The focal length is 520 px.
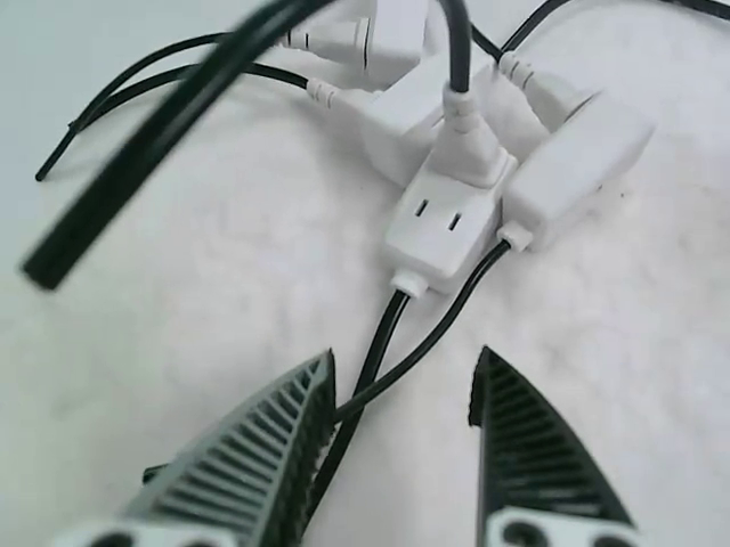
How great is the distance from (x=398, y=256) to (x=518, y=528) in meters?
0.086

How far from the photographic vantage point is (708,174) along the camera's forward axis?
0.518ft

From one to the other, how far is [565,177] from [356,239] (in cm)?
6.5

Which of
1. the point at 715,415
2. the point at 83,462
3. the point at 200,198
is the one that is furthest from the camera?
the point at 200,198

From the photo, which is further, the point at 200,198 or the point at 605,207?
the point at 200,198

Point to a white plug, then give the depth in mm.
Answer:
[463,127], 133 mm

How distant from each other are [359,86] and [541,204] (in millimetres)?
89

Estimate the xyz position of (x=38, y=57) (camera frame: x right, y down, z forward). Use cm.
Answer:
(-14.1, -9.4, 23.3)

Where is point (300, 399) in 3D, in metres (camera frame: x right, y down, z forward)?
(-0.011, 0.029, 0.113)

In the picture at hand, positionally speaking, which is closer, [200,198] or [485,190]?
[485,190]

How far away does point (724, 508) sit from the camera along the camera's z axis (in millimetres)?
126

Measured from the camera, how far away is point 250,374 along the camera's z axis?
0.157 meters

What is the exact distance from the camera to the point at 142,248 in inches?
7.14

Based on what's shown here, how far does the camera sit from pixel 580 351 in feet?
0.472

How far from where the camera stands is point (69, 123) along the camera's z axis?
212mm

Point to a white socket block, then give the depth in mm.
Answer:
[445, 221], 147 mm

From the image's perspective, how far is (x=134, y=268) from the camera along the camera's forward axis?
0.179 meters

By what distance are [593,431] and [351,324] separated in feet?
0.234

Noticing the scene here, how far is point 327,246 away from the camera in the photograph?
170 millimetres
